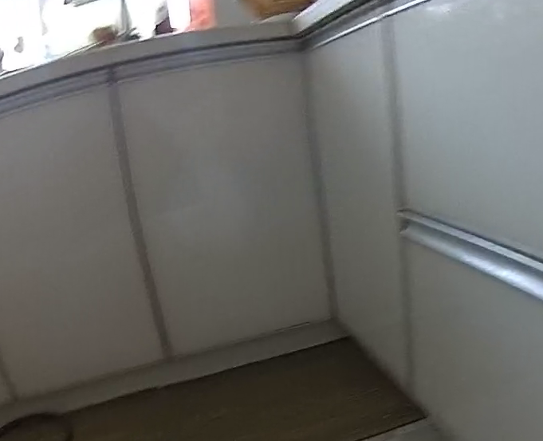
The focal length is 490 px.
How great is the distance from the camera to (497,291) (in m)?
0.495

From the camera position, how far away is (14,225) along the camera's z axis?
0.934 metres

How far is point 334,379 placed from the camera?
1.007 meters

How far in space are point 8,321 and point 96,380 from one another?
0.823 feet

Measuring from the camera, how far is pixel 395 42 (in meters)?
0.632

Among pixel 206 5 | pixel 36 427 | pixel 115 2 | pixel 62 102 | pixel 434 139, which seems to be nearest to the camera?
pixel 434 139

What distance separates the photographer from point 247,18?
1.492 metres

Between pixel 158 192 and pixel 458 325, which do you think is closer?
pixel 458 325

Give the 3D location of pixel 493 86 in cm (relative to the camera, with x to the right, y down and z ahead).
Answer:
(21.6, -14.6, 45.3)

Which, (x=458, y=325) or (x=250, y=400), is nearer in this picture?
(x=458, y=325)

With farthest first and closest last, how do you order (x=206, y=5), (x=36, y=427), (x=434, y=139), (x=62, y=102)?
(x=206, y=5) > (x=36, y=427) > (x=62, y=102) > (x=434, y=139)

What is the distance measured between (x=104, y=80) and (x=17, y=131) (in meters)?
0.203

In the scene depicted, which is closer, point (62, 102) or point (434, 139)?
point (434, 139)

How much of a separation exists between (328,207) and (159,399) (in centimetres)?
57.1

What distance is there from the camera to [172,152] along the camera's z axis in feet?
3.251

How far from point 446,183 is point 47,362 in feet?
2.973

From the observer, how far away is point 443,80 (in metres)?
0.539

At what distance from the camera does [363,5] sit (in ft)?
2.306

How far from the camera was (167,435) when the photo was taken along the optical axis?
0.905m

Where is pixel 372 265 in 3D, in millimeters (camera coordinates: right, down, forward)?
(179, 79, 855)

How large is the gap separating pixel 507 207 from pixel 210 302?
2.413 feet

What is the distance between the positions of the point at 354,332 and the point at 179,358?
15.73 inches

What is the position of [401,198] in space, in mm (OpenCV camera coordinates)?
(188, -35, 703)
